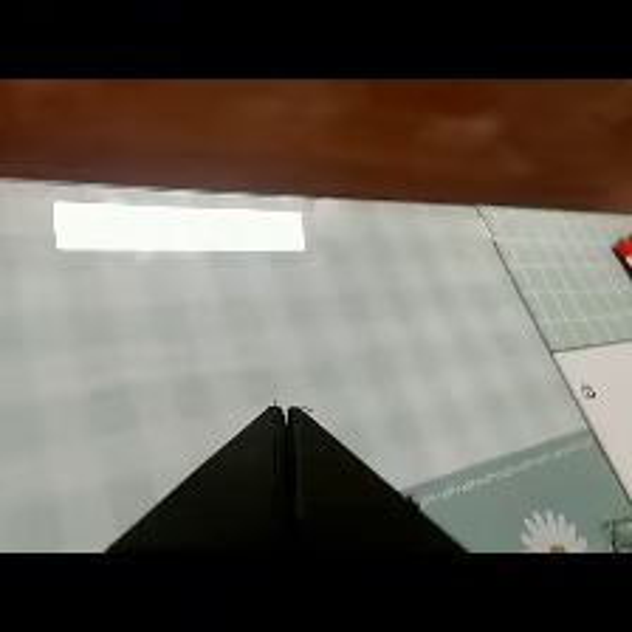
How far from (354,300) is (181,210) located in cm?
21.9

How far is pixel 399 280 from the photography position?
0.84 m

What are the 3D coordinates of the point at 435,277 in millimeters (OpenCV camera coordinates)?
(182, -63, 876)

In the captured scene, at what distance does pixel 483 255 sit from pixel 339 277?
281 millimetres

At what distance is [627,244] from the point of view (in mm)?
1169

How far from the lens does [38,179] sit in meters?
0.63

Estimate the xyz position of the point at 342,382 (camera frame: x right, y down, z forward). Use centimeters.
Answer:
(5.0, 5.8, 70.9)

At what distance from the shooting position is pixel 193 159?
678mm

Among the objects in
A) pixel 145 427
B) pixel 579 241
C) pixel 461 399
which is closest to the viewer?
pixel 145 427

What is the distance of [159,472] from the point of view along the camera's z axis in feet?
1.86

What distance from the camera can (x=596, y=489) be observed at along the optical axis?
82.3cm

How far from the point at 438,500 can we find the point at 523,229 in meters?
0.52

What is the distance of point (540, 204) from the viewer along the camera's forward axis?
105.9 cm

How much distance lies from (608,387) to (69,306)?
72.9cm

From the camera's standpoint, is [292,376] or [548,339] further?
[548,339]

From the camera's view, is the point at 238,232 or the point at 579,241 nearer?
the point at 238,232

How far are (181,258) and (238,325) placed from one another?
0.287ft

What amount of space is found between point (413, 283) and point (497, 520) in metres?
0.30

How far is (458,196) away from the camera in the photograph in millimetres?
943

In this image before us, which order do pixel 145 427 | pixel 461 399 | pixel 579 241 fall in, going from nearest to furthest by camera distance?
pixel 145 427
pixel 461 399
pixel 579 241

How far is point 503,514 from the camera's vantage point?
0.73 metres

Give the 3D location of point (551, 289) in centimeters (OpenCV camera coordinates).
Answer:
(37.9, -5.6, 100.0)
